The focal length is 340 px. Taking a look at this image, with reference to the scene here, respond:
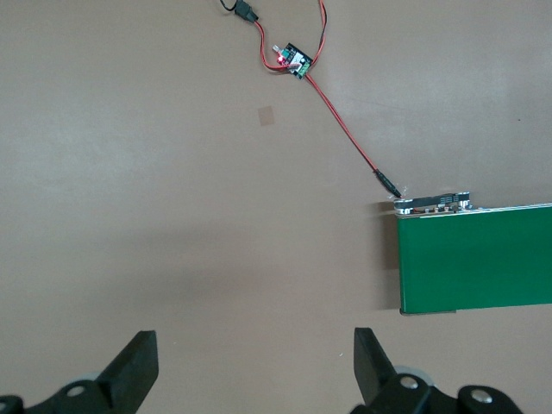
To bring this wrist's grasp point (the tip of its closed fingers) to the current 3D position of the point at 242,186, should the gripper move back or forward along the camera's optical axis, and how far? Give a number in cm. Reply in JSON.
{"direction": "forward", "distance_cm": 40.2}

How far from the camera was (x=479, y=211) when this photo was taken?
0.484 m

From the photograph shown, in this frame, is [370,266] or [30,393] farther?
[30,393]

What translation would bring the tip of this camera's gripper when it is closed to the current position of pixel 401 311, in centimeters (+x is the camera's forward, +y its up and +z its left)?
(35.4, -9.5, -20.2)

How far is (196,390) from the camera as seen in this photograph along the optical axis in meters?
0.621

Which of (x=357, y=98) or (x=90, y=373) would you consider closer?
(x=357, y=98)

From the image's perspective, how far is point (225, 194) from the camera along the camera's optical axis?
1.866 feet

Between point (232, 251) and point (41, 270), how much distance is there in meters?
0.353

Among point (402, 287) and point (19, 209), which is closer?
point (402, 287)

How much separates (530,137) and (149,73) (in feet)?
2.051

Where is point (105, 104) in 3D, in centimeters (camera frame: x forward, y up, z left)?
(55.7, 17.8, 29.1)

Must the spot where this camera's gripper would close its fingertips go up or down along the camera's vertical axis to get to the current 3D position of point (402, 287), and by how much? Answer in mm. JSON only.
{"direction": "down", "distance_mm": 56}

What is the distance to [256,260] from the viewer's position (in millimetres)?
581

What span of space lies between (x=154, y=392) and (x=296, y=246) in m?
0.391

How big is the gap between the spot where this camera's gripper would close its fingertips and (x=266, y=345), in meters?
0.473

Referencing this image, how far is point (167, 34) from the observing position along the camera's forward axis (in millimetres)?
537

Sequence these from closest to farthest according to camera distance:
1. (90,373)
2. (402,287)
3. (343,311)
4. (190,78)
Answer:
(402,287)
(190,78)
(343,311)
(90,373)

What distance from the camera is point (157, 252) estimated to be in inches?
23.14

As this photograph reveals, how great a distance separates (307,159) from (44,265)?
20.02 inches

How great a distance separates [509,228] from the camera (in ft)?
1.586

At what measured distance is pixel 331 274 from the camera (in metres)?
0.578

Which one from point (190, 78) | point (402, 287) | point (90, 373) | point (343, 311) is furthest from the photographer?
point (90, 373)

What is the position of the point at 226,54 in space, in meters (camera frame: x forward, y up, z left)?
(0.537, 0.252, 0.084)

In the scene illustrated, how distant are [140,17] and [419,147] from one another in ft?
1.638

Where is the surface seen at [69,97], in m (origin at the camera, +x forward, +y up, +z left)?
(0.558, 0.191, 0.352)

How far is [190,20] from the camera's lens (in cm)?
53.2

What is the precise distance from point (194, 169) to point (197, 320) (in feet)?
0.886
